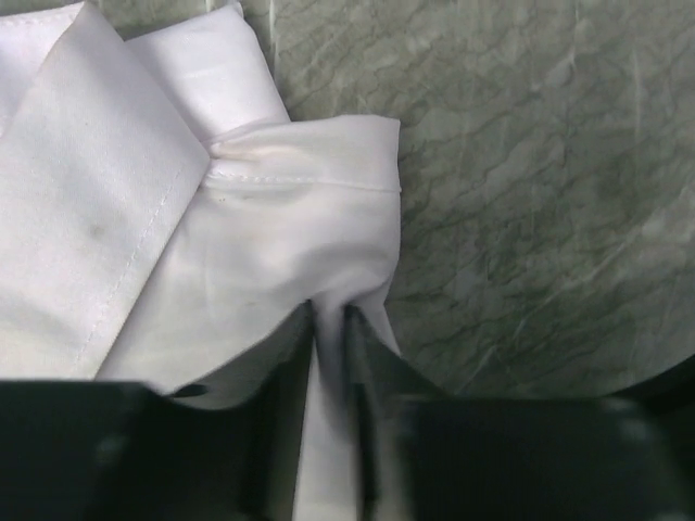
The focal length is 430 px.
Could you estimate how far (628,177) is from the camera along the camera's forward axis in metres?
0.150

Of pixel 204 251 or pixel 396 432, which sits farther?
pixel 204 251

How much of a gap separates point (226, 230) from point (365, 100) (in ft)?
0.206

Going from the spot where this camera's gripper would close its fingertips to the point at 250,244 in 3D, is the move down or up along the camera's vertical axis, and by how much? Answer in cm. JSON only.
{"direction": "up", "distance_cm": 2.3}

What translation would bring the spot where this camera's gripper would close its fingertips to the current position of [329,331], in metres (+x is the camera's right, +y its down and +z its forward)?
(0.000, 0.005, -0.009)

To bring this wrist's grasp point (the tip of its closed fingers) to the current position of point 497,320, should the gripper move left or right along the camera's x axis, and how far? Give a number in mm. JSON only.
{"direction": "right", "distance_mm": 63}

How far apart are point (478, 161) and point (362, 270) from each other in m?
0.056

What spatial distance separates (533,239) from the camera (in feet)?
0.504

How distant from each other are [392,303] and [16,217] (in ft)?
0.385

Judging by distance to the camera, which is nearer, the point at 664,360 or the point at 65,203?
the point at 65,203

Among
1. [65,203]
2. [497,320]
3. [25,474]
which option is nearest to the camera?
[25,474]

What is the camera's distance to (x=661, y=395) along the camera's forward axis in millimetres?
122

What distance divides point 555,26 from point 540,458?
15.1cm

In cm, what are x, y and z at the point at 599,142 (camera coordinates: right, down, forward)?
(8.8, -4.2, 14.7)

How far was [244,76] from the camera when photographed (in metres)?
0.130

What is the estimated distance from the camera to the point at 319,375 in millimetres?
144

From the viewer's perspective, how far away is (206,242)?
0.130 m

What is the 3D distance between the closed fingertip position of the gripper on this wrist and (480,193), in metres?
0.068

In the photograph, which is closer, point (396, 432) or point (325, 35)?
point (396, 432)

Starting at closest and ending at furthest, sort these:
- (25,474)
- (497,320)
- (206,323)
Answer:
(25,474) → (206,323) → (497,320)

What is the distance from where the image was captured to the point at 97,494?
0.029 m

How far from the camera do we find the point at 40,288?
11.6 cm

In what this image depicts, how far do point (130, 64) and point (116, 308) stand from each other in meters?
0.069

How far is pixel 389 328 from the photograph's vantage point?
6.08 inches

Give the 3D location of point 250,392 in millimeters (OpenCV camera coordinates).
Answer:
(-16, 22, 72)

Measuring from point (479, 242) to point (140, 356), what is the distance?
0.120m

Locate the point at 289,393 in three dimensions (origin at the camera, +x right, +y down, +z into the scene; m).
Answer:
(-0.012, 0.027, 0.089)
